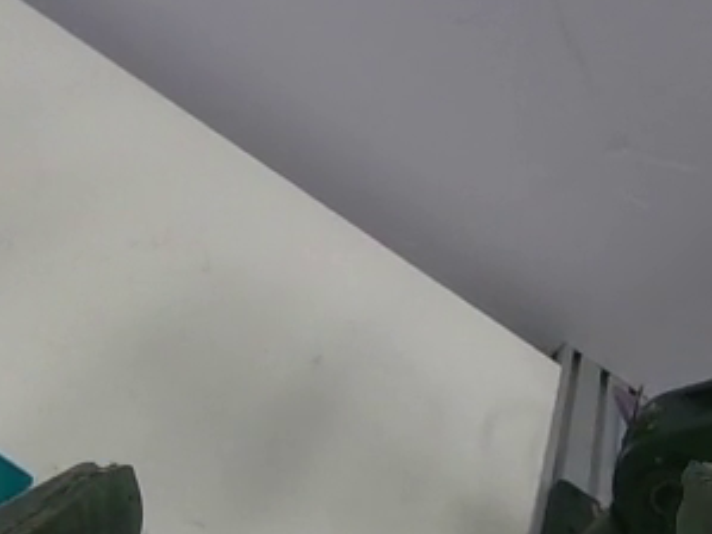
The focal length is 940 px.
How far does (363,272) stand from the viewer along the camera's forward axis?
0.710m

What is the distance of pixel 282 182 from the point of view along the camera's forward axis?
2.492 ft

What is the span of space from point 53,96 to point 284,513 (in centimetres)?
36.9

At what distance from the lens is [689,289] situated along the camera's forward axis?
76.3cm

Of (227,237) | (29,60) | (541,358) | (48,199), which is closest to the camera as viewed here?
(48,199)

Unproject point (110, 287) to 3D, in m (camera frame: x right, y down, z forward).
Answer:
(-0.139, 0.013, 0.541)

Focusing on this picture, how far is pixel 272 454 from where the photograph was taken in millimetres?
497

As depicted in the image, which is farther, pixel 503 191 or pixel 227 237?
pixel 503 191

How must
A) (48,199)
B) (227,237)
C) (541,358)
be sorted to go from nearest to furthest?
1. (48,199)
2. (227,237)
3. (541,358)

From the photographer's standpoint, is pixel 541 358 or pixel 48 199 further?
pixel 541 358

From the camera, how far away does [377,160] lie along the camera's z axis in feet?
2.592

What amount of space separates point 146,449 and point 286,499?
7.6 centimetres

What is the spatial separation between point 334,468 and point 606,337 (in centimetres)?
36.5

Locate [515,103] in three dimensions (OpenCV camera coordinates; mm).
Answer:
(126, -127, 747)

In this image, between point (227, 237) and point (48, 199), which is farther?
point (227, 237)

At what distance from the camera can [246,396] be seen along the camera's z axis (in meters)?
0.523

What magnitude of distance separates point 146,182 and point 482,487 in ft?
0.999

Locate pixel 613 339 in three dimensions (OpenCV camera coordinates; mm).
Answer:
(222, 63, 795)

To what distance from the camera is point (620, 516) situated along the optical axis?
1.562 feet

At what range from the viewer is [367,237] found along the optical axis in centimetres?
76.1

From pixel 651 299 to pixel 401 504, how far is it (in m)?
0.355

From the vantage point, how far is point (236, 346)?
1.830 feet

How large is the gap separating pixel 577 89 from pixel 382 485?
1.205 feet
